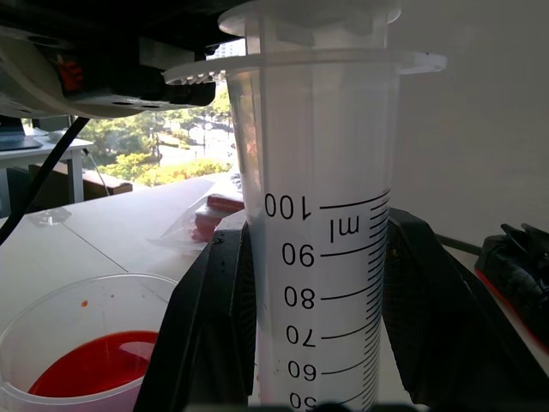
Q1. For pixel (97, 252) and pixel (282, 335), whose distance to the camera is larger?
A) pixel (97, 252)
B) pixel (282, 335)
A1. A)

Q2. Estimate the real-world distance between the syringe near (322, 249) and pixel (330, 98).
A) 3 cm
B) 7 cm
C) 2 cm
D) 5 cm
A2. A)

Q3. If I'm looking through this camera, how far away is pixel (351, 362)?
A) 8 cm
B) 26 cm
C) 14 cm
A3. A)

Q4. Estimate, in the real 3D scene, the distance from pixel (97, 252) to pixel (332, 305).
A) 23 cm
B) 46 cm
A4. B)

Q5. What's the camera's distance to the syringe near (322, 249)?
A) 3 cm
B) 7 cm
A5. B)

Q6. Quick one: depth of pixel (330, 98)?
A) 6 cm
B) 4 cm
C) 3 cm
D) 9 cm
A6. A)

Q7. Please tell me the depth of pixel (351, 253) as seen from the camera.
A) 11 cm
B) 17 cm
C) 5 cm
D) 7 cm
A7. D)

